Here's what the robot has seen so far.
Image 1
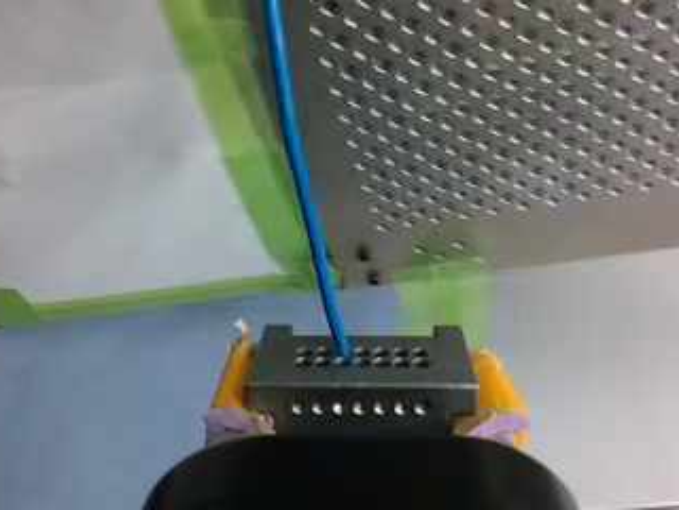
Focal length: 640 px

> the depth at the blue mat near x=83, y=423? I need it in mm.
696
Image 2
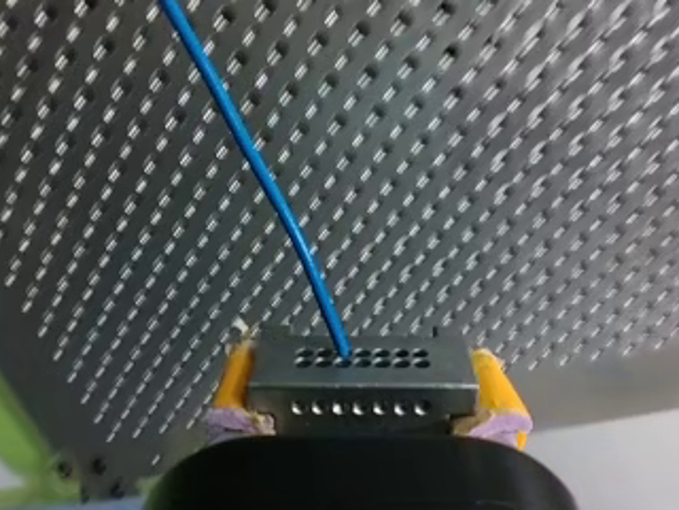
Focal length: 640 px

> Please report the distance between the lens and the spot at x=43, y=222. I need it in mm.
363
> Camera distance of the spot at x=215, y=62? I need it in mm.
313
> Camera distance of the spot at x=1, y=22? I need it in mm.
304
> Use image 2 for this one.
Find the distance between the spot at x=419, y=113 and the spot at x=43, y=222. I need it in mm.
215
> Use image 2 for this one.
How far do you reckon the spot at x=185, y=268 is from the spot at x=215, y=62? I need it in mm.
125
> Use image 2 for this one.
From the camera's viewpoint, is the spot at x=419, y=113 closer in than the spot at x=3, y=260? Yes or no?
yes
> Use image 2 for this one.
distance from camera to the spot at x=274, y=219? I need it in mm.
362
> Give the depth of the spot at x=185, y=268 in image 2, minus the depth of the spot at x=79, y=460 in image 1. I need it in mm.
-331
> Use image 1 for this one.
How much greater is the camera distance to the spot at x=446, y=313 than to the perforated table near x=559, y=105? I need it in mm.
129
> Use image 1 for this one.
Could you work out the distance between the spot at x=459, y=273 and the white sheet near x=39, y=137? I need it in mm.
317
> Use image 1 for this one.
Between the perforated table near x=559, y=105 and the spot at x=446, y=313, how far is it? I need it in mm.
192
